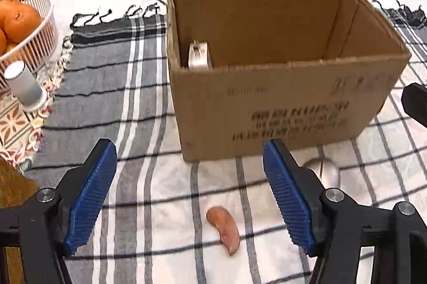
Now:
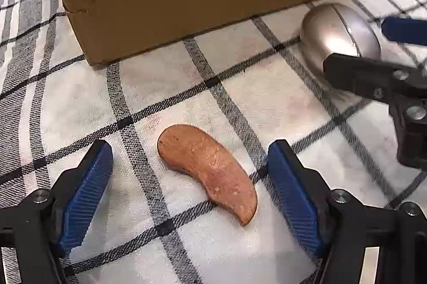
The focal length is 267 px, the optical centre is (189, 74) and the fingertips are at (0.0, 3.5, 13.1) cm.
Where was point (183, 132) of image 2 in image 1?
[219, 210]
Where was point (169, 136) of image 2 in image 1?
[212, 210]
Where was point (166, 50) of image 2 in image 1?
[225, 162]
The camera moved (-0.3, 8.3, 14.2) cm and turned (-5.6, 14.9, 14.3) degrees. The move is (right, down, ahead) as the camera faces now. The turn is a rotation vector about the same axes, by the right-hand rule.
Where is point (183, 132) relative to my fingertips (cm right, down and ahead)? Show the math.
In image 1: (219, 210)
Lens distortion: too large to triangulate
Estimated depth ≈ 11.8 cm
Right of the camera = (x - centre x) · depth / focal length = (183 - 189) · 11.8 / 267 = -0.3 cm
Down from the camera = (y - centre y) · depth / focal length = (132 - 74) · 11.8 / 267 = 2.6 cm
From the fingertips = (right, down, depth) - fingertips = (-0.3, 2.6, 11.8) - (0.0, 3.5, 13.1) = (-0.3, -0.9, -1.3) cm
Between the fingers? maybe
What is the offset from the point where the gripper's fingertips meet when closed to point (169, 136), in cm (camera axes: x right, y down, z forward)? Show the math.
In image 1: (212, 210)
Lens distortion: too large to triangulate
Estimated depth ≈ 11.7 cm
Right of the camera = (x - centre x) · depth / focal length = (169 - 189) · 11.7 / 267 = -0.9 cm
Down from the camera = (y - centre y) · depth / focal length = (136 - 74) · 11.7 / 267 = 2.7 cm
From the fingertips = (right, down, depth) - fingertips = (-0.9, 2.7, 11.7) - (0.0, 3.5, 13.1) = (-0.9, -0.8, -1.4) cm
Between the fingers? maybe
